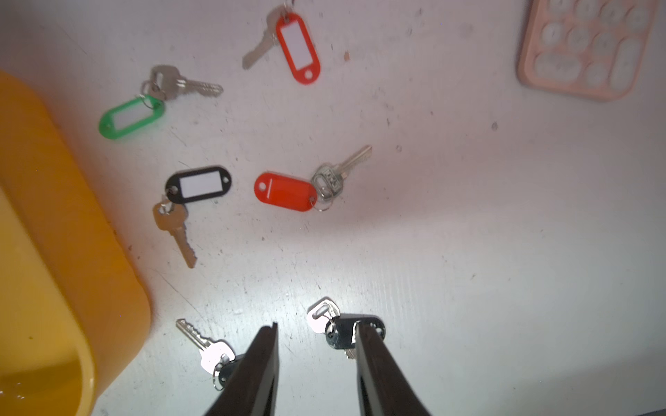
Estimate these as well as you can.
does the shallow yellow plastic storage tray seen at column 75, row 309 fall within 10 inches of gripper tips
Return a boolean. true
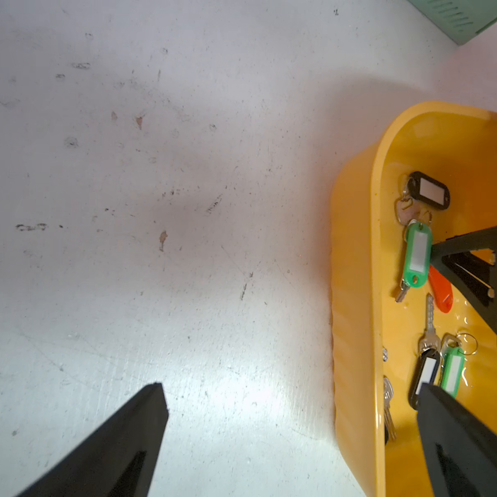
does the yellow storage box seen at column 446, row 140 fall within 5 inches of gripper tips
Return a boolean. false
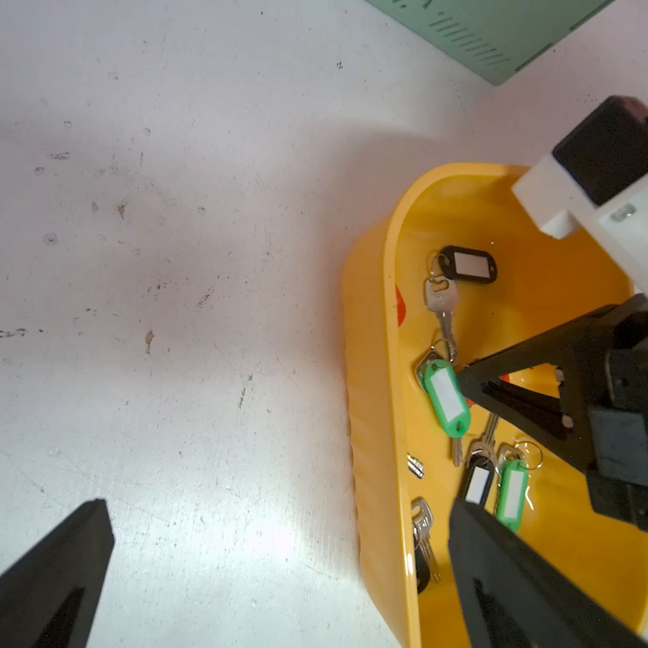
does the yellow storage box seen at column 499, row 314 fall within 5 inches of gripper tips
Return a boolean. false
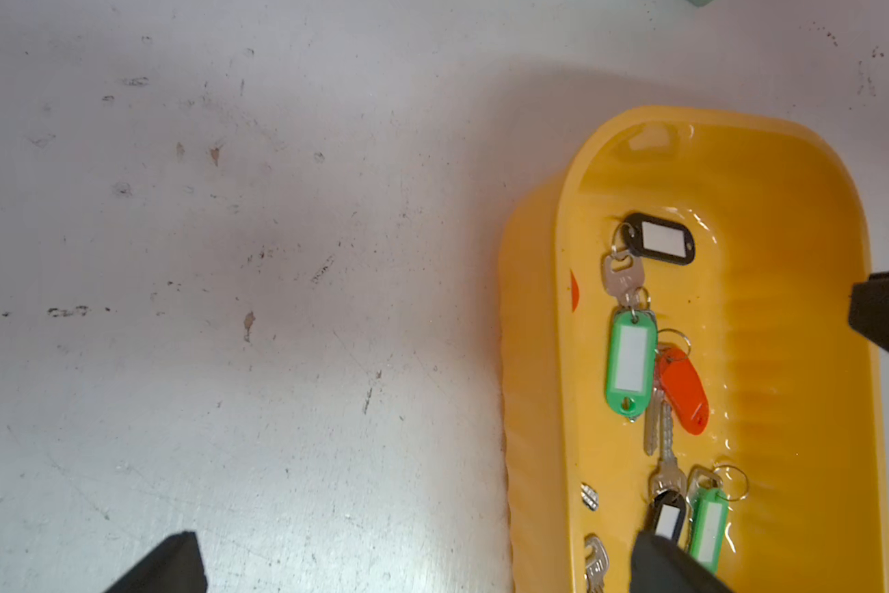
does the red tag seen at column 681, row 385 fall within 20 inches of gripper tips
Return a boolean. true
